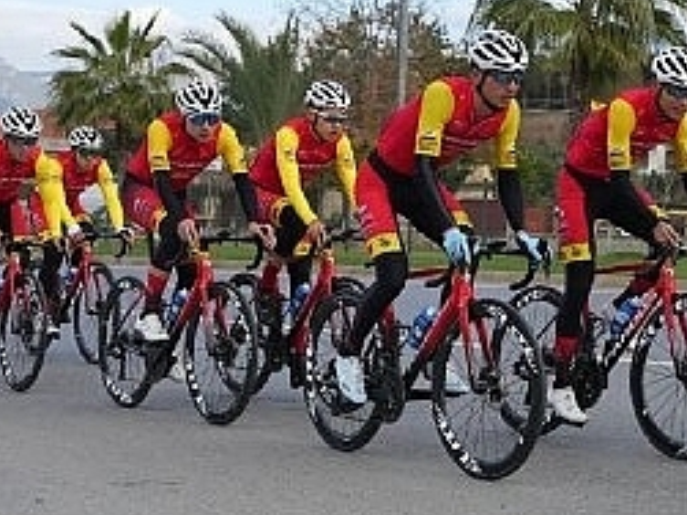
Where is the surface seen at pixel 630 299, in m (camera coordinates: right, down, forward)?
(1.43, 0.21, 9.09)

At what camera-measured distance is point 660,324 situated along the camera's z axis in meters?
8.96

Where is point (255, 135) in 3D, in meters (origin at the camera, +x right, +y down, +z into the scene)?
(-2.09, -2.93, 44.62)

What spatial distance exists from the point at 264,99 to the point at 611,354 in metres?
34.3

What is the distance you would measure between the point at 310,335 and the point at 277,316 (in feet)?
2.73

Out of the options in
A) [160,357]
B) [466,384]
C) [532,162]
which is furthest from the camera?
[532,162]

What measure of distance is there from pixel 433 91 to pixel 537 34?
27154 mm

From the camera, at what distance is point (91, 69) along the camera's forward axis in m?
52.3

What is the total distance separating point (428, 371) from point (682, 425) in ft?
4.31

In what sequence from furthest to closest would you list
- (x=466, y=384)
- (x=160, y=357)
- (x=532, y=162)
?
(x=532, y=162), (x=160, y=357), (x=466, y=384)

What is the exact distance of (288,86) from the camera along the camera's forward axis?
141ft

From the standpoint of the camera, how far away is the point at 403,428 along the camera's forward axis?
1027 centimetres

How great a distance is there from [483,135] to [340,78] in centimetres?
3399

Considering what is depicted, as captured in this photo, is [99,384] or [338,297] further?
[99,384]

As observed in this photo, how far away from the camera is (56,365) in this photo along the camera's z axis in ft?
46.8

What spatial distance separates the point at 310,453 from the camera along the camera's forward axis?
943 centimetres

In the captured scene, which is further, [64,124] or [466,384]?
[64,124]

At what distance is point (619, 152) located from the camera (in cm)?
910

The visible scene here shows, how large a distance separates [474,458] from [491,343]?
54 cm

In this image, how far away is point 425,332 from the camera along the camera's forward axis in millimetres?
8929

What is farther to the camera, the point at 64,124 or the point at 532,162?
the point at 64,124

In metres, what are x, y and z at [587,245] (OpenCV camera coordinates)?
(1.24, -0.06, 9.32)

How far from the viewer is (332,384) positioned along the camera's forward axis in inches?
374
